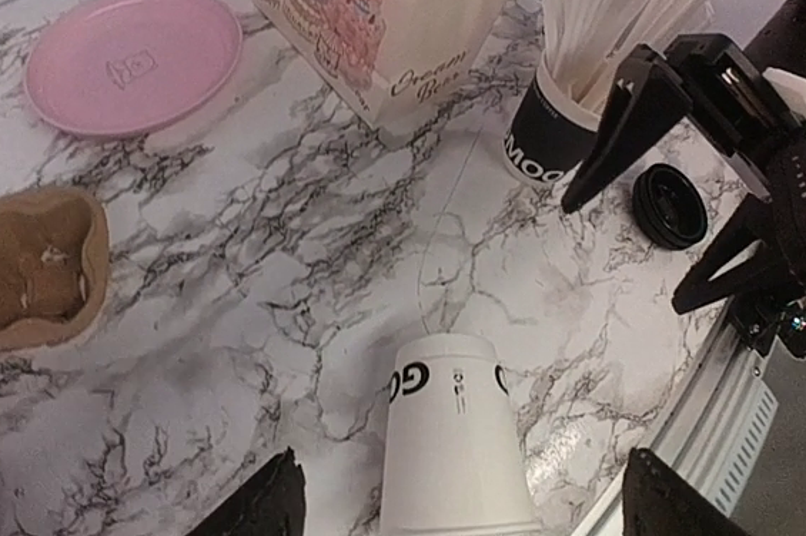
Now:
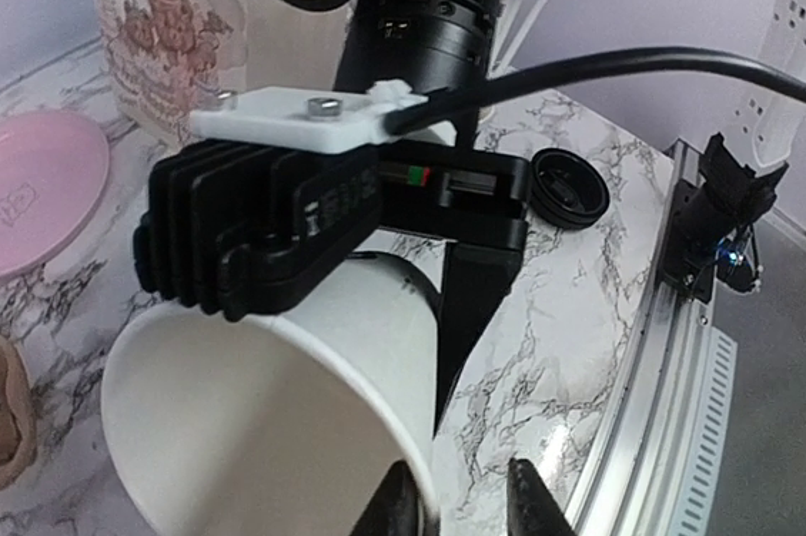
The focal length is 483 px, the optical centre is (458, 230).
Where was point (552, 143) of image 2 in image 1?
[664, 159]
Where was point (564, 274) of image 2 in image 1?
[647, 288]
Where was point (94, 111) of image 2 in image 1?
[231, 0]
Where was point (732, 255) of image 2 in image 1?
[796, 320]
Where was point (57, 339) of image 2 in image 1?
[144, 212]
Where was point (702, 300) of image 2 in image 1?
[760, 352]
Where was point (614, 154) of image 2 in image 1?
[716, 187]
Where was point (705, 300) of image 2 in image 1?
[762, 353]
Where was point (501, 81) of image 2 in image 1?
moved
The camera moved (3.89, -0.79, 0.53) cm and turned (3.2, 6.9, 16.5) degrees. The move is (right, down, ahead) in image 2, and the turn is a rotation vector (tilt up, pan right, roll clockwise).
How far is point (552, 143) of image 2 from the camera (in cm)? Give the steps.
In image 1: (664, 159)
Lens distortion: too large to triangulate
Estimated depth ≈ 56.2 cm
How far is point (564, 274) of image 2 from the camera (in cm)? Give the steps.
In image 1: (647, 288)
Lens distortion: too large to triangulate
Estimated depth ≈ 43.0 cm
